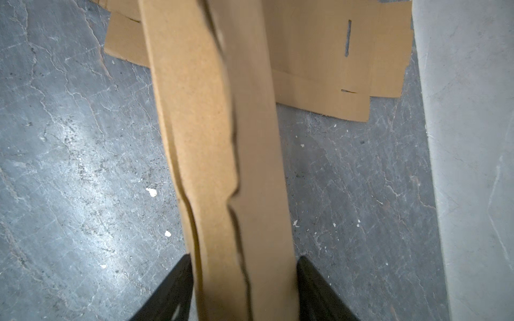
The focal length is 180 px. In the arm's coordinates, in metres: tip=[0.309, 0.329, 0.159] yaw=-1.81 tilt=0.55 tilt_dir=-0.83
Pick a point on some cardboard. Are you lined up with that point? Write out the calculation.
Cardboard: pixel (327, 79)
Where the gripper would land: (206, 200)
Error right in the picture ≈ 0.190 m
Error up in the picture ≈ 0.168 m
Picture right, in the arm's axes = (cos(yaw), sin(yaw)) = (cos(-1.81), sin(-1.81)) = (-0.237, -0.972)
Picture up, in the arm's axes = (-sin(yaw), cos(yaw)) = (0.972, -0.237)
Move = error right · picture right + error up · picture up = 0.190 · (-0.237, -0.972) + 0.168 · (0.972, -0.237) = (0.118, -0.224) m
Target = tip + move = (0.309, 0.329) + (0.118, -0.224) = (0.427, 0.105) m
Length of the move = √(0.118² + (-0.224)²) = 0.253 m
Lined up (within 0.02 m)? 0.253 ≥ 0.02, so no
